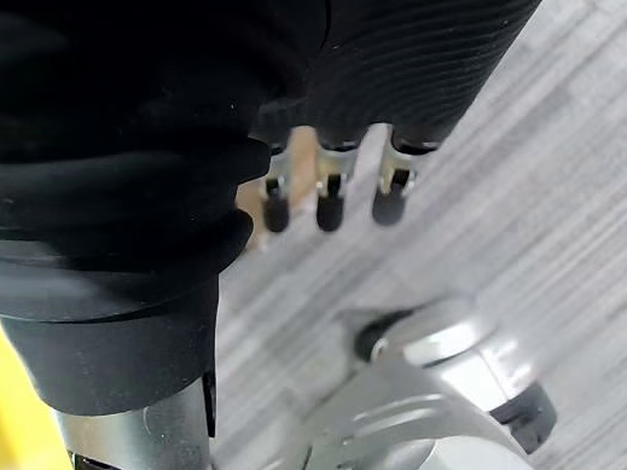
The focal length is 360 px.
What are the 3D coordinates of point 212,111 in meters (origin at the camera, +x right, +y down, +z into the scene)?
(-0.016, -0.020, 0.058)

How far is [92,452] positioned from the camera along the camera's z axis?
0.233 ft

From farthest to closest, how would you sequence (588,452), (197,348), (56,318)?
(588,452), (197,348), (56,318)

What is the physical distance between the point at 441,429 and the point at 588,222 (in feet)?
1.649

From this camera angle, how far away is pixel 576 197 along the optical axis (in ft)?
1.813

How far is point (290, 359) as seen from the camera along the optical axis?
579 mm

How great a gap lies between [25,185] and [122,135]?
0.015 m

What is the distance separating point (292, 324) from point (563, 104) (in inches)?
20.09

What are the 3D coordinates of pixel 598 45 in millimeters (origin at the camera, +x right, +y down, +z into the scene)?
(404, -268, 578)

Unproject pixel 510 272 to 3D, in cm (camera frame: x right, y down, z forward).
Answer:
(28.0, 5.5, 55.1)

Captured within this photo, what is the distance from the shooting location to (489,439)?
0.163 meters

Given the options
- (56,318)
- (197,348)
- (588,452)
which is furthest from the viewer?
(588,452)

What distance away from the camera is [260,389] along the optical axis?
22.80 inches

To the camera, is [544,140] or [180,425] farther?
[544,140]

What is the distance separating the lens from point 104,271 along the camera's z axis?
0.187 ft

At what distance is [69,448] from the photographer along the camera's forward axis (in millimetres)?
72

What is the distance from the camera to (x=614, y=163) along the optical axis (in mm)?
550

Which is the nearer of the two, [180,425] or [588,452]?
[180,425]

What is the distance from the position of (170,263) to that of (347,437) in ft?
0.532

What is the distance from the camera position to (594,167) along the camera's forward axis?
1.819ft

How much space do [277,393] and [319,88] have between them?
1.849 feet

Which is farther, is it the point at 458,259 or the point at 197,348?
the point at 458,259

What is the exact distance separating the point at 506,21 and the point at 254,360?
1.916ft
